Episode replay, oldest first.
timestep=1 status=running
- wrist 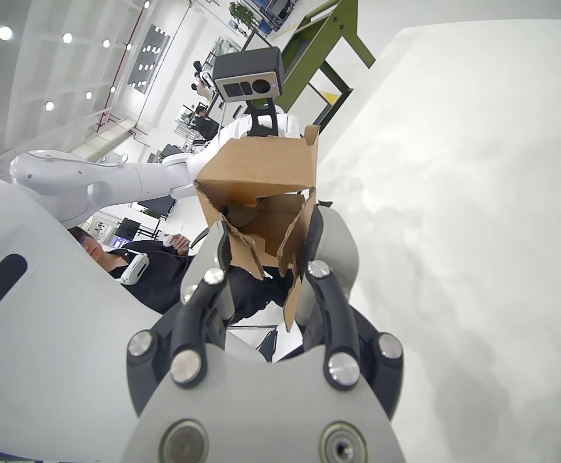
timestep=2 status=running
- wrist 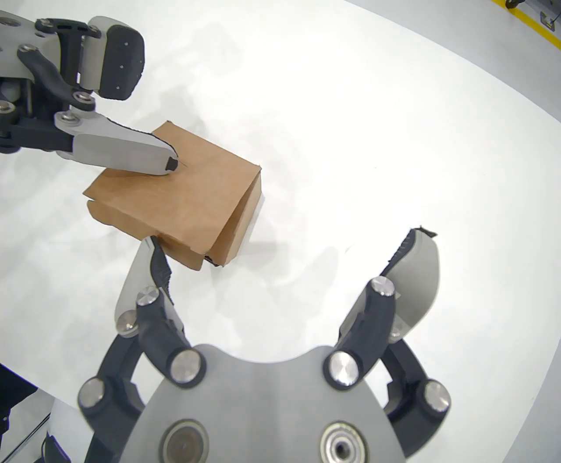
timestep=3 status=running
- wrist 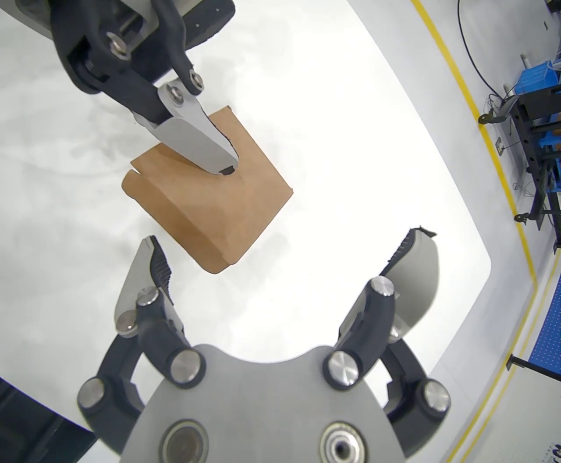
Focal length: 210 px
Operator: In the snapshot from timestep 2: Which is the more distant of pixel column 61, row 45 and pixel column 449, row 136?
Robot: pixel column 449, row 136
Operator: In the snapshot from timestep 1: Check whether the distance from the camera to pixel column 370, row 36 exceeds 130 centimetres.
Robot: yes
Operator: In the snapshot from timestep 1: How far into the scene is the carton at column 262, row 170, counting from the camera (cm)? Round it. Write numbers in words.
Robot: fifteen centimetres
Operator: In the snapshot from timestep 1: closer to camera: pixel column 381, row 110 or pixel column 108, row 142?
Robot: pixel column 381, row 110
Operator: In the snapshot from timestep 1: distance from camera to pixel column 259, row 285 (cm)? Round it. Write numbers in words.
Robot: ninety-two centimetres
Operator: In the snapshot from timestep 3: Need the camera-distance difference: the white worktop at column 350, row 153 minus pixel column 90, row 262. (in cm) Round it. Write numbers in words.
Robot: eight centimetres
